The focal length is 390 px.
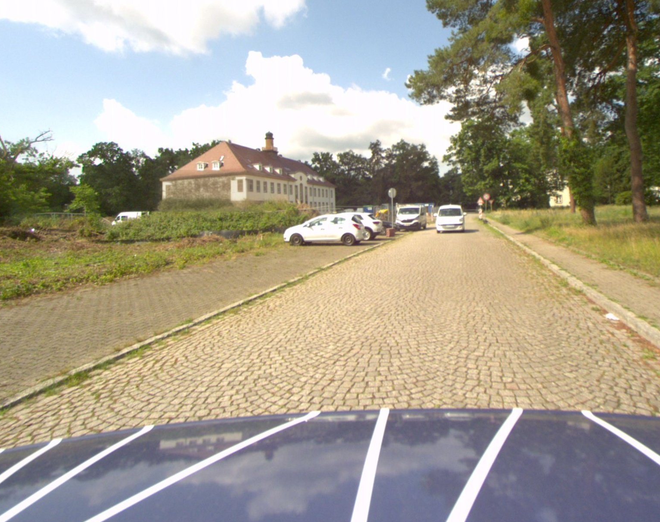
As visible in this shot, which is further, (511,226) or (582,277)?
(511,226)

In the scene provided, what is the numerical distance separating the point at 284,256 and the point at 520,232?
14.0 m

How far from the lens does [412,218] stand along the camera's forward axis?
2891 centimetres

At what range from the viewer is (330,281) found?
392 inches

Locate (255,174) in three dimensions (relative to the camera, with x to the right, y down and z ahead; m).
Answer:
(-13.37, -16.66, 76.23)

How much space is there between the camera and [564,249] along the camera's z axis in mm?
12674

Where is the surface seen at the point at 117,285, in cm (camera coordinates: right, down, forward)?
(-516, 53, 1088)

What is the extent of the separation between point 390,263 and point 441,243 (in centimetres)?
583

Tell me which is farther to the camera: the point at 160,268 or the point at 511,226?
the point at 511,226

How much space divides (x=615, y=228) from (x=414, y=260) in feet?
32.9

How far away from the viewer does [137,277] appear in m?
11.7

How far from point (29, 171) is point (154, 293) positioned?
69153 mm

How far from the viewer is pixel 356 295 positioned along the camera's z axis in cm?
802

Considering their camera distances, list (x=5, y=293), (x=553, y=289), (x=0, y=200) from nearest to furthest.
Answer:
1. (x=553, y=289)
2. (x=5, y=293)
3. (x=0, y=200)

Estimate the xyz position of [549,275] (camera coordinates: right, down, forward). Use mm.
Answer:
(5329, 354, 8903)

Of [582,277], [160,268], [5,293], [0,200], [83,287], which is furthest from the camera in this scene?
[0,200]

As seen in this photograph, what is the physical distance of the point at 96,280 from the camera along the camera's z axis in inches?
433

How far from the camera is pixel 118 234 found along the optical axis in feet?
109

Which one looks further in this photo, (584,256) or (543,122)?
(543,122)

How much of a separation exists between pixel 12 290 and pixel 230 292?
4.46 metres

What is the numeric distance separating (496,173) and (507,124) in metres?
48.4

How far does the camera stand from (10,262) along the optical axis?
20.9 m

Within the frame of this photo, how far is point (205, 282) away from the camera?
10.9 m
